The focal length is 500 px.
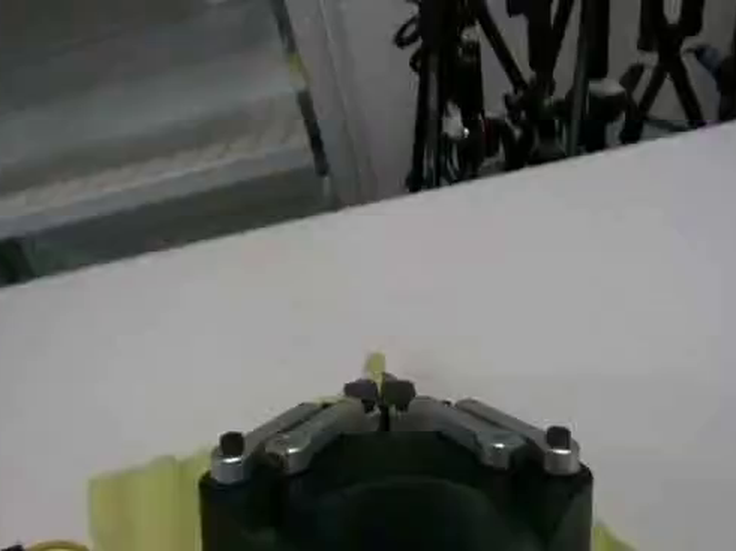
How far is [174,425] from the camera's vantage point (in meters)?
0.238

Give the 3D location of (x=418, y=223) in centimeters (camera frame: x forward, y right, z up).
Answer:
(35.5, 3.6, 3.7)

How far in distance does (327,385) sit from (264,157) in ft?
2.074

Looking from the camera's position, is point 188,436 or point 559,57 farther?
point 559,57

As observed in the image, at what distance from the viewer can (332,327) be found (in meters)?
0.276

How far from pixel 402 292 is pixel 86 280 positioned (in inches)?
10.89

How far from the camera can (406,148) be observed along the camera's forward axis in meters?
1.297

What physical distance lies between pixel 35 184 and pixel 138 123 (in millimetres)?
270

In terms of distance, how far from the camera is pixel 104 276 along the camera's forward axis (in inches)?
15.93

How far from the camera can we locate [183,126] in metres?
1.121

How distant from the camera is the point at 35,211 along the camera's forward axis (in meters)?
0.864

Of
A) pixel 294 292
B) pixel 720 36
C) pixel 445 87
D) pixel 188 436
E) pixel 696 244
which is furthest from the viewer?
pixel 720 36

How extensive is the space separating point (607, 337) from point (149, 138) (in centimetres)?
111.1

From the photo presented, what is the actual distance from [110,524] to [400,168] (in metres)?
1.196

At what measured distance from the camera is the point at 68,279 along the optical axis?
41.5cm

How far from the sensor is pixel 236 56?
1095 millimetres

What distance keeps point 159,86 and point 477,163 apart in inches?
29.65

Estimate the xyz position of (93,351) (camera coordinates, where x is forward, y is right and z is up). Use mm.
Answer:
(312, -174, -48)

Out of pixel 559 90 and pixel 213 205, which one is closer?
pixel 559 90

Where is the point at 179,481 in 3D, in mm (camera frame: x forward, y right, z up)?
(209, -81, -88)

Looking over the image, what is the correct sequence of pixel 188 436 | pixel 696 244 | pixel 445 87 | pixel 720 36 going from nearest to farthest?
pixel 188 436 → pixel 696 244 → pixel 445 87 → pixel 720 36

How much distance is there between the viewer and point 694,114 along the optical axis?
37.82 inches
